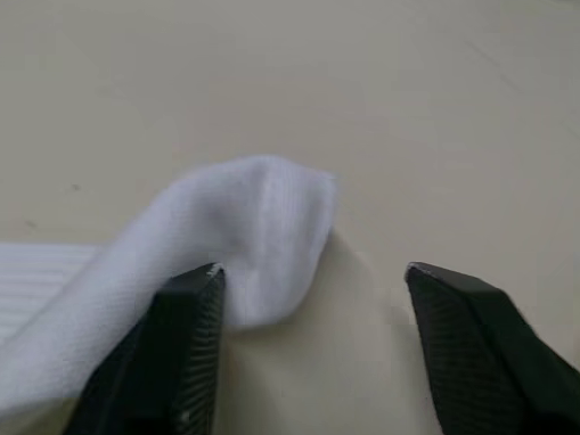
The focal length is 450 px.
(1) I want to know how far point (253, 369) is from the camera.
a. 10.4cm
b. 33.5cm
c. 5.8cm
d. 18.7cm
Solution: a
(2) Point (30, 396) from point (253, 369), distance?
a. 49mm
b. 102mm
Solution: a
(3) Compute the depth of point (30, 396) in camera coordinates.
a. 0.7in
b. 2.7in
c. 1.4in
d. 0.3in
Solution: b
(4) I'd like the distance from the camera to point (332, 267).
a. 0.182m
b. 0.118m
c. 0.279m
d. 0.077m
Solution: b
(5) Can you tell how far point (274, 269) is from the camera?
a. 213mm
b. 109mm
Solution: b
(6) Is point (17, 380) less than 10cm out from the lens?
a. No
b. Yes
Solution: b
